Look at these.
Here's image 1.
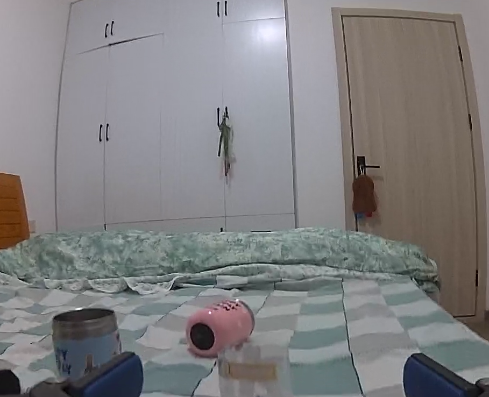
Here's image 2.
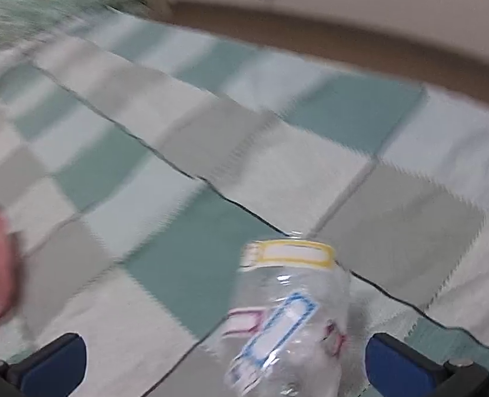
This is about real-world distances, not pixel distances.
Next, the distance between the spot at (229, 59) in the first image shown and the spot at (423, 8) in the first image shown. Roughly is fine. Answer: About 1.4 m
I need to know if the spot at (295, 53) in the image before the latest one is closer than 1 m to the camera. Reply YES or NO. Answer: NO
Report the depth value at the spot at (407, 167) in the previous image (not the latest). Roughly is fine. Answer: About 2.3 m
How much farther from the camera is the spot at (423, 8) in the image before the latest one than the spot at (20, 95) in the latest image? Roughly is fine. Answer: 1.7 m
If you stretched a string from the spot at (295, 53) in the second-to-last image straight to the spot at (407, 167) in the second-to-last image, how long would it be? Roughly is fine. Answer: About 1.0 m
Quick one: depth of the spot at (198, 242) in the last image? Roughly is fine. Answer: About 0.3 m
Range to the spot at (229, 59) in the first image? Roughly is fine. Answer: About 2.6 m
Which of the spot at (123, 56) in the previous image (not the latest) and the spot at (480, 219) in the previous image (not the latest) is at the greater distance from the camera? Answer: The spot at (123, 56) in the previous image (not the latest)
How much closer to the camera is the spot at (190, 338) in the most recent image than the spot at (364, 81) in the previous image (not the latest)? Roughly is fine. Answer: 2.1 m
